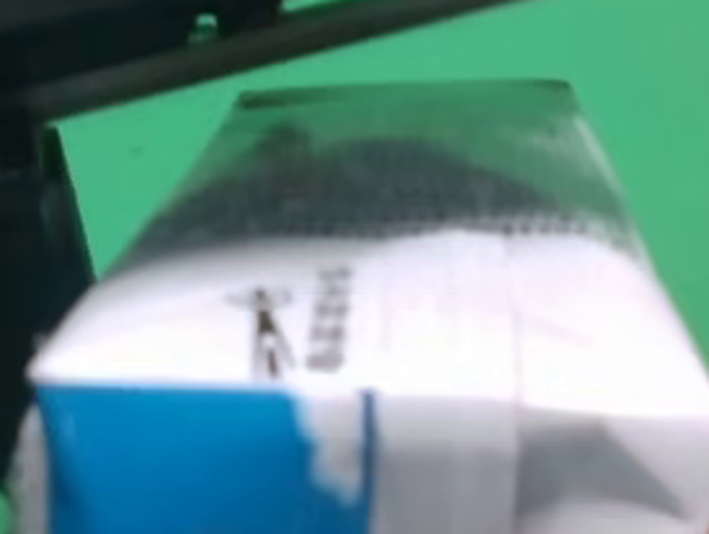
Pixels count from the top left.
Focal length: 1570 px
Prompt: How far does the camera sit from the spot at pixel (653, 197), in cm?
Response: 42.8 centimeters

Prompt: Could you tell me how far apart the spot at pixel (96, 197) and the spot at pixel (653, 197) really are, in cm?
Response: 15.0 centimeters

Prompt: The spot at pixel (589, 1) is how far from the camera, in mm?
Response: 439 millimeters

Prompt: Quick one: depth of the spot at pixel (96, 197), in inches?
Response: 16.3 inches

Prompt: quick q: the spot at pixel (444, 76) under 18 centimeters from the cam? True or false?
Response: false

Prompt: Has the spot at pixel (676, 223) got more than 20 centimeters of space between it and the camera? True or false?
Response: true

